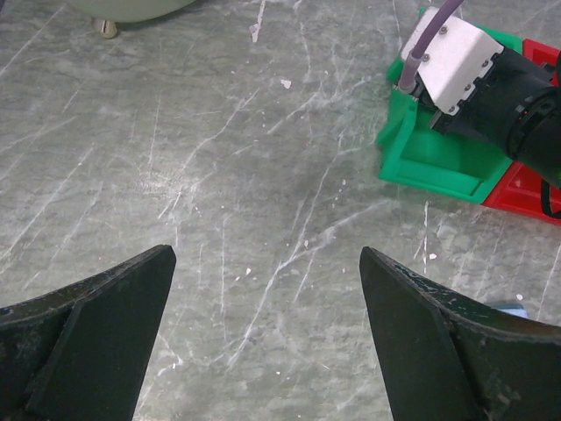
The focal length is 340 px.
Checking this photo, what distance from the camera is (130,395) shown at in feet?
0.38

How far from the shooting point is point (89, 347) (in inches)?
3.54

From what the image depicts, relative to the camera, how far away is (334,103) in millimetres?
408

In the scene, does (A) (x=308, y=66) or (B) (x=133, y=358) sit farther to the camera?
(A) (x=308, y=66)

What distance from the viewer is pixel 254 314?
0.34m

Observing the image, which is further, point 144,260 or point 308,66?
point 308,66

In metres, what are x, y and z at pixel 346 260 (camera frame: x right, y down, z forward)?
(0.072, 0.051, 0.367)

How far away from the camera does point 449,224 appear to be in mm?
394

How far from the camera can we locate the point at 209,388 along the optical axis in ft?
1.05

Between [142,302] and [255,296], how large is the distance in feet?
0.75

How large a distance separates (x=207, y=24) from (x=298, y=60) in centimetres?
11.7

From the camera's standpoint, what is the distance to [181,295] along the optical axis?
0.34 m

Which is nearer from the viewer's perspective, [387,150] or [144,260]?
[144,260]

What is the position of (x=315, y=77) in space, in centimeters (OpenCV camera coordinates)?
(4.3, -16.3, 41.2)

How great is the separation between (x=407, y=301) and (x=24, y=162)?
0.39m

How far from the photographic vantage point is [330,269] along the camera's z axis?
363 mm

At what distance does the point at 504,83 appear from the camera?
272 millimetres

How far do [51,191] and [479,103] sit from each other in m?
0.41

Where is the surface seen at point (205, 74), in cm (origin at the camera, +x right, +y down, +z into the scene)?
(-8.5, -15.9, 39.2)

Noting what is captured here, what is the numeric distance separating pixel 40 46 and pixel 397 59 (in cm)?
40.0

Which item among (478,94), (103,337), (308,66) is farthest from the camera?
(308,66)

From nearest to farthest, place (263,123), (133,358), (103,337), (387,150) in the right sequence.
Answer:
1. (103,337)
2. (133,358)
3. (387,150)
4. (263,123)

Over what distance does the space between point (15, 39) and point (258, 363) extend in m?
0.43
